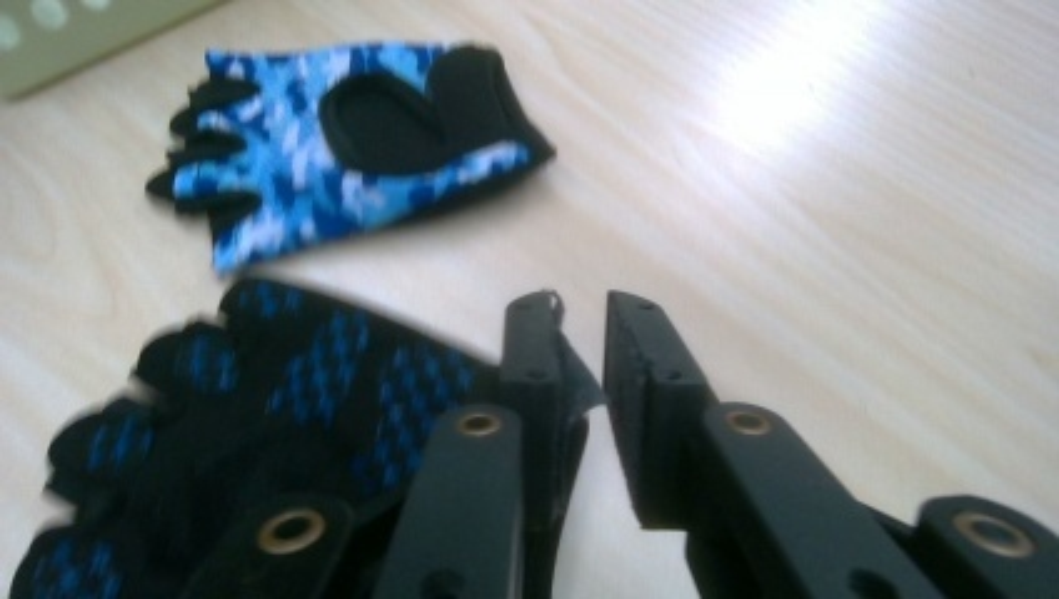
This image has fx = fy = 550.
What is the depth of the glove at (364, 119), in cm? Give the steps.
True size: about 12.4 cm
Endpoints: (148, 182), (506, 78)
Size in pixels = sqrt((506 - 148)^2 + (182 - 78)^2) = 373 px
Distance = focal length * true size / size in pixels = 550 * 12.4 / 373 = 18.3 cm
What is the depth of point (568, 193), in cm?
19.6
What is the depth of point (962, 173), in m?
0.229
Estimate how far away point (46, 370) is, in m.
0.144
